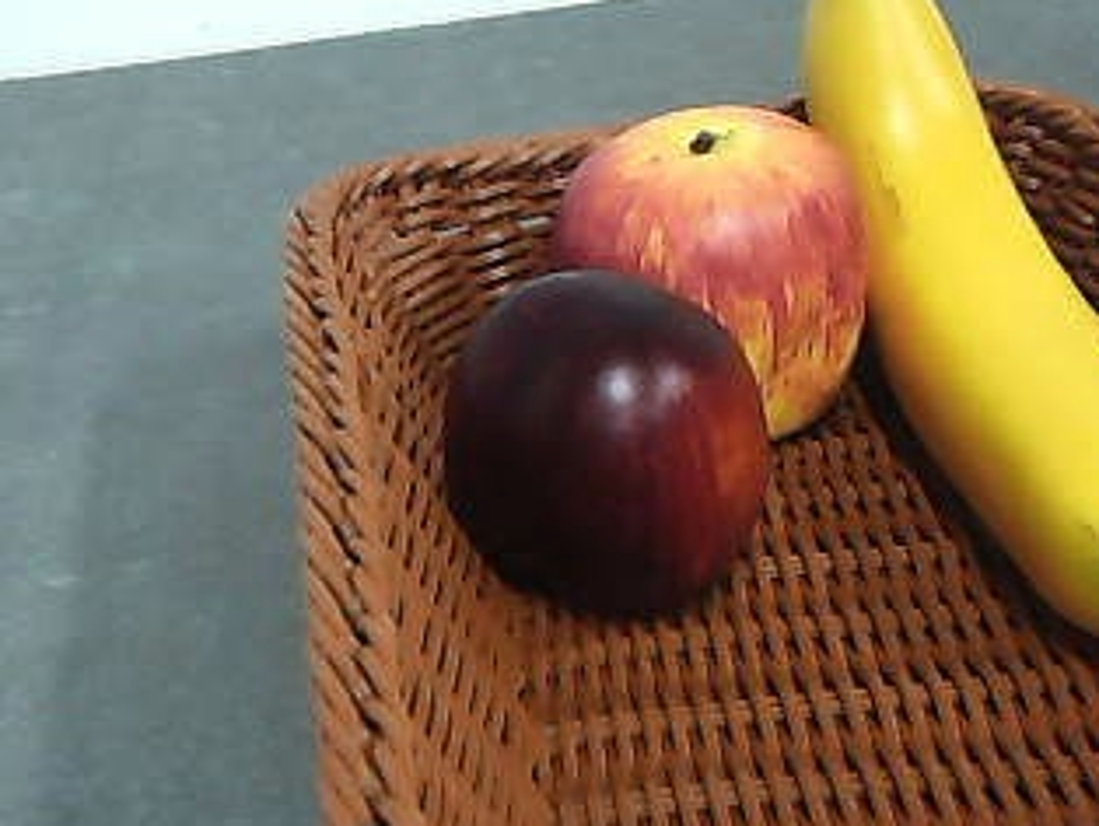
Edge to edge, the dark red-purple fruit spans six centimetres.
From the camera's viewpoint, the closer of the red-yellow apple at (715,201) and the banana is the banana.
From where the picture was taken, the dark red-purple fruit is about twenty-nine centimetres away.
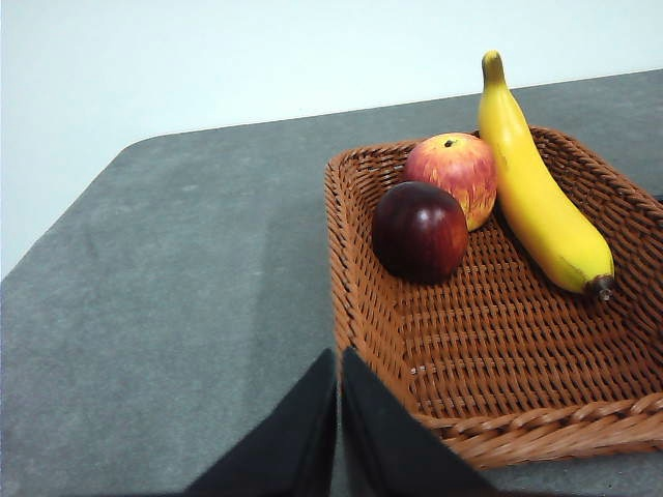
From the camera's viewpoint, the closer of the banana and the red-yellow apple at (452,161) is the banana.
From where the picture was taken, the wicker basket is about twenty-five centimetres away.
